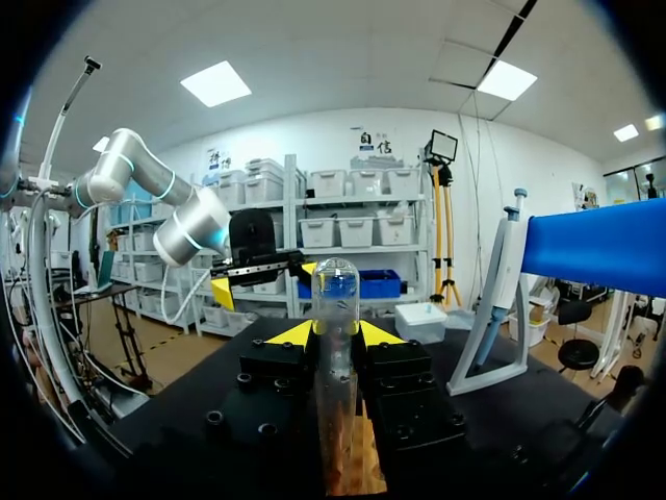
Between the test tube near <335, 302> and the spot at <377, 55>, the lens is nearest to the test tube near <335, 302>.
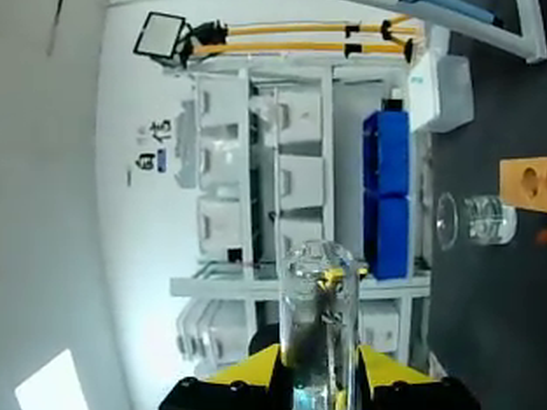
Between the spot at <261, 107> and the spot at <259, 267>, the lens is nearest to the spot at <261, 107>.
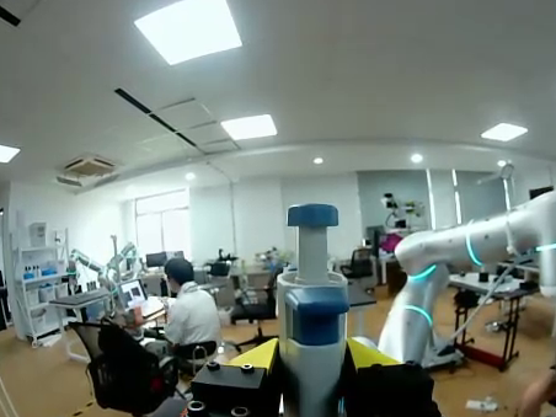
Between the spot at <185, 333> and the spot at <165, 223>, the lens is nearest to the spot at <185, 333>.
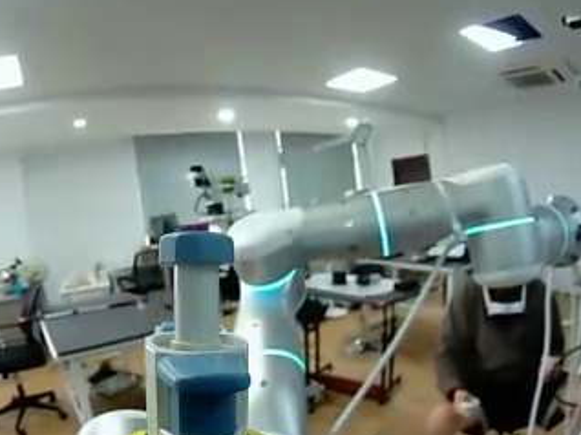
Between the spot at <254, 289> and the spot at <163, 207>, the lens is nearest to the spot at <254, 289>.
